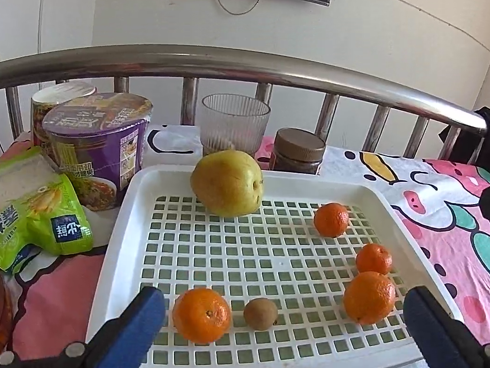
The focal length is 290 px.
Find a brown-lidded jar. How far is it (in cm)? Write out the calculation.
Location: (298, 150)
Edge pixels: (273, 147), (323, 155)
Size in pixels = √((323 − 273)² + (155 − 147)²) = 51 px
True size ≈ 6.6 cm
Depth = focal length × true size ÷ size in pixels = 290 × 6.6 ÷ 51 = 37.5 cm
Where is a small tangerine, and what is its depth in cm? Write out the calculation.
Location: (331, 219)
Edge pixels: (313, 220), (349, 220)
Size in pixels = 349 − 313 = 36 px
True size ≈ 3.9 cm
Depth = focal length × true size ÷ size in pixels = 290 × 3.9 ÷ 36 = 31.4 cm
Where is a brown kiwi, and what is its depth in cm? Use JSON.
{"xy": [260, 313], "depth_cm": 20.2}
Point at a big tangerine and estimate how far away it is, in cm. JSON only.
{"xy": [201, 314], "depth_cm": 18.0}
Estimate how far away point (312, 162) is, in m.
0.379
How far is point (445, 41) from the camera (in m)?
1.472
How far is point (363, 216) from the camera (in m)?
0.374
